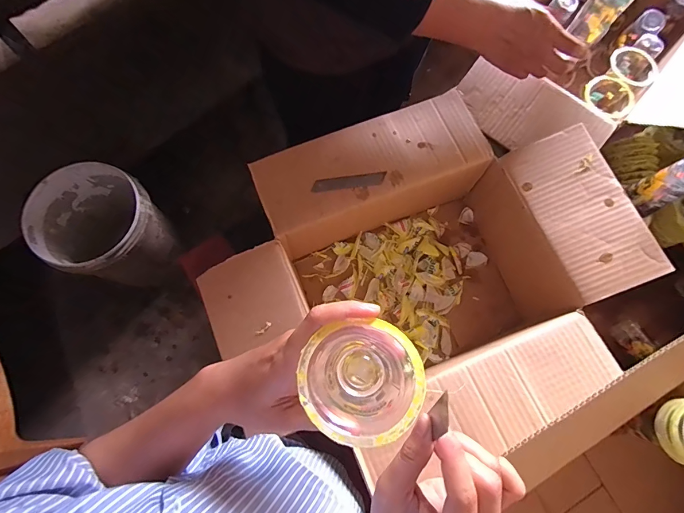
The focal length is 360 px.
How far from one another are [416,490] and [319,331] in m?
0.113

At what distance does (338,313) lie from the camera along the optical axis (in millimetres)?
217

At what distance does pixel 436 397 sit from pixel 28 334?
4.296ft

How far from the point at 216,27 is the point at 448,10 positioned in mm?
882

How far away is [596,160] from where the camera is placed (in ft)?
1.605

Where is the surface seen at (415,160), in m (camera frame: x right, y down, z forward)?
(0.103, -0.134, 0.509)

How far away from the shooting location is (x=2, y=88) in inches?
30.81

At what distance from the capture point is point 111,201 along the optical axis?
1.141 meters

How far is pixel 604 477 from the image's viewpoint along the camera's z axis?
1.904 ft

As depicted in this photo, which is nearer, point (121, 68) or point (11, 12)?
point (11, 12)

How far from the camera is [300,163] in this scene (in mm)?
494

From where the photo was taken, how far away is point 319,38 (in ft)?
1.802

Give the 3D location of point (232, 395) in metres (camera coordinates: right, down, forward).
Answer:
(-0.074, 0.094, 0.243)

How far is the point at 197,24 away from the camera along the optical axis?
1.029 meters

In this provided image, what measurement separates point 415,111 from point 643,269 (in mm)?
362

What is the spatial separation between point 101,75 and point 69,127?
159 millimetres

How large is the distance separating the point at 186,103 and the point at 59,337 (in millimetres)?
852

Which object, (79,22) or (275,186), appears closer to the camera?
(275,186)

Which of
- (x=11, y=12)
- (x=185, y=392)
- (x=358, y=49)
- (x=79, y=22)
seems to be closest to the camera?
(x=185, y=392)

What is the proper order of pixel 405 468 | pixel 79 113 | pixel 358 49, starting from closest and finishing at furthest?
pixel 405 468 < pixel 358 49 < pixel 79 113

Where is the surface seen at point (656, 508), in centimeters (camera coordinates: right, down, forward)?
(46.7, 37.4, 52.5)

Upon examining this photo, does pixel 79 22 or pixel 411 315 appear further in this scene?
pixel 79 22

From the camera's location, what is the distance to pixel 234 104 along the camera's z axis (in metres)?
1.227
